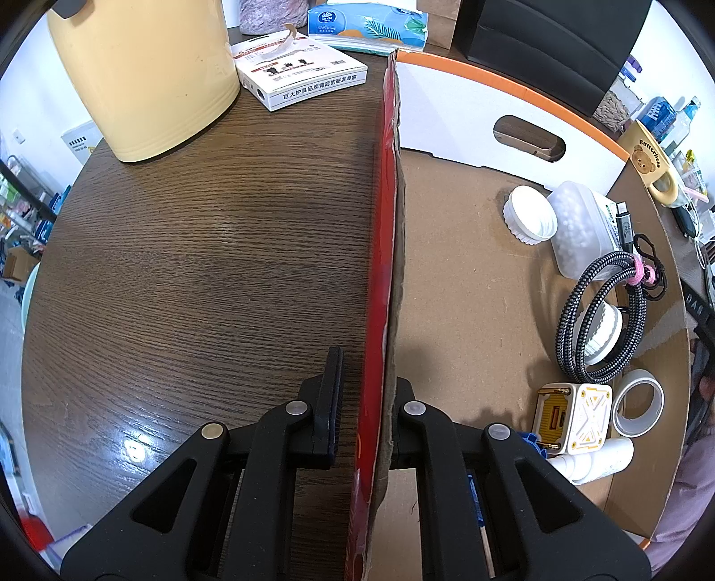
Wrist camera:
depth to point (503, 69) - 26.3cm.
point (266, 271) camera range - 14.1cm.
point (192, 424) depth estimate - 11.1cm.
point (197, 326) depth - 12.8cm.
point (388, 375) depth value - 6.4cm.
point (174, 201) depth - 15.2cm.
